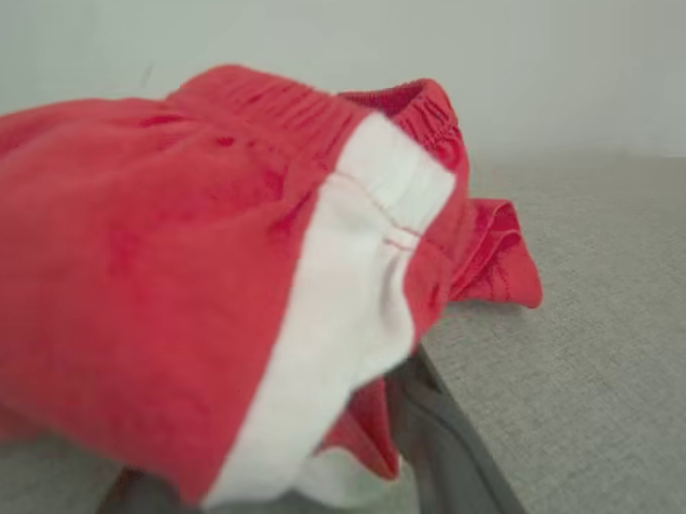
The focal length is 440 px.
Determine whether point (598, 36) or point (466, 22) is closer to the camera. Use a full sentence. Of point (598, 36) and point (466, 22), the camera is closer to point (466, 22).
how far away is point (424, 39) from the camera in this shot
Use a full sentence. In this image, the depth of point (424, 39) is roughly 36.5 centimeters.
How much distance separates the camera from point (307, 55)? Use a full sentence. Point (307, 55) is at a depth of 33.1 centimeters.
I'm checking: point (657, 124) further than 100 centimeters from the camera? no
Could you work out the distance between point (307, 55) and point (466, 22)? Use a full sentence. Between point (307, 55) and point (466, 22), the distance is 13.9 centimeters.
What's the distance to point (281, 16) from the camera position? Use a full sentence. Point (281, 16) is at a depth of 30.7 centimeters.
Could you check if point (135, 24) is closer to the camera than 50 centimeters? yes
